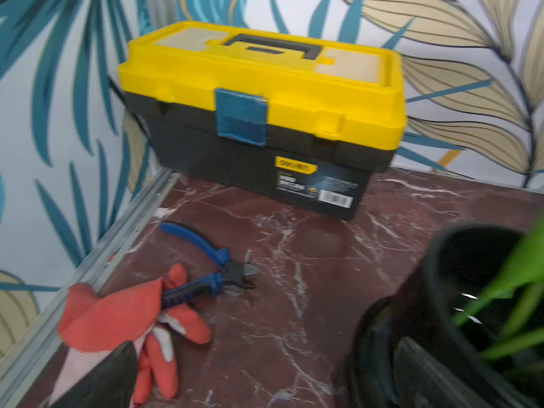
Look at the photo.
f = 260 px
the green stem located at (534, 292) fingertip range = 5 inches.
